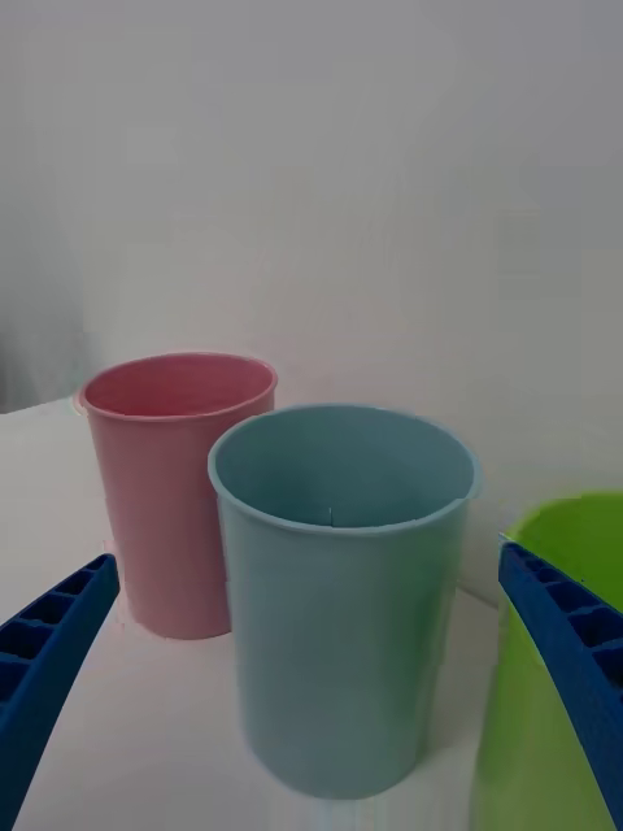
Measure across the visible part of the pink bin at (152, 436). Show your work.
Actual size ~ 25.8 cm
Opposite edges: (134, 616), (186, 354)
Size in the image = sqrt((186 - 134)**2 + (616 - 354)**2) = 267 px
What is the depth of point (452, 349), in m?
0.450
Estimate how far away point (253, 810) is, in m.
0.331
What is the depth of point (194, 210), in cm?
65.3
